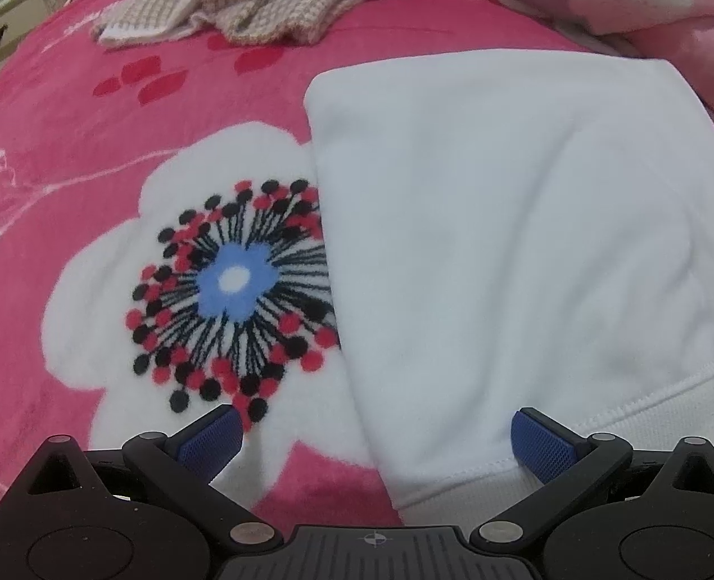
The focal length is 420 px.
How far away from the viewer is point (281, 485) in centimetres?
15.6

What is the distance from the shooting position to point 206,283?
0.203 m

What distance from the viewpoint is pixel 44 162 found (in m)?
0.272

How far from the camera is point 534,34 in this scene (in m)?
0.319

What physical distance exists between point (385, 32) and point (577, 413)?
33.2cm

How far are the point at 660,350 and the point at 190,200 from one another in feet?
0.829

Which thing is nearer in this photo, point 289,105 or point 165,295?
point 165,295

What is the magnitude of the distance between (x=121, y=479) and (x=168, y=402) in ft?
0.328

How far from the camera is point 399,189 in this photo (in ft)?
0.622

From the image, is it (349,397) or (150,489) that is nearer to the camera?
(150,489)

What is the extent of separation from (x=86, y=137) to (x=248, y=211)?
0.644 feet

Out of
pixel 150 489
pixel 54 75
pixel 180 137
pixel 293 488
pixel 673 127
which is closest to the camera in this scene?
pixel 150 489

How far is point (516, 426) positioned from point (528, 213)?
0.317ft

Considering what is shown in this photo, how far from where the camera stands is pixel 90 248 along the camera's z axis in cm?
22.2

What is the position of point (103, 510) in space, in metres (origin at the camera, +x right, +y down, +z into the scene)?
(-0.048, 0.040, 0.060)

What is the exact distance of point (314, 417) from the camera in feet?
0.551

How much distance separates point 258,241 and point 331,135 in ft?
0.226

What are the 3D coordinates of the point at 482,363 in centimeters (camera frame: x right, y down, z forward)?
(4.8, 2.8, 15.4)

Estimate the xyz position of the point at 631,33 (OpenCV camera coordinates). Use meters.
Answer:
(0.257, -0.253, 0.283)

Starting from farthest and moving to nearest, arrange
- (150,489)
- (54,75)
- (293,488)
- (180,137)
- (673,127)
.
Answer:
(54,75) > (180,137) > (673,127) > (293,488) > (150,489)

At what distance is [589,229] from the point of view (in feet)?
0.549

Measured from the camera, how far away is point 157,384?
18.0 cm
